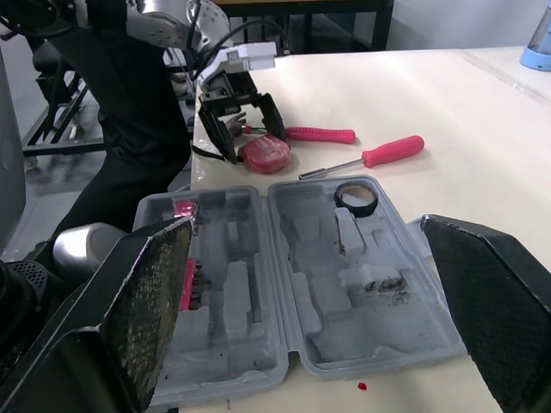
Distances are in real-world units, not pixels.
Between the point at <232, 401> and the point at <405, 364>, the distance is 12 centimeters.
The straight-line distance between the point at <201, 155> and the point at <424, 202> is 27 centimeters.
The point at <360, 329> and the point at <188, 346> sit about 12 centimeters from each other.
The distance from the camera to the point at <360, 329> comes out to 25 centimeters.
From the viewpoint of this photo, the point at <188, 346> is 23 centimeters away.
Seen from the camera, the point at <201, 155> lies at a depth of 44 centimeters.
Seen from the camera, the point at <368, 272> lies at a depth of 28 centimeters.
The distance from the camera to the point at <232, 401> comes out to 21 centimeters.
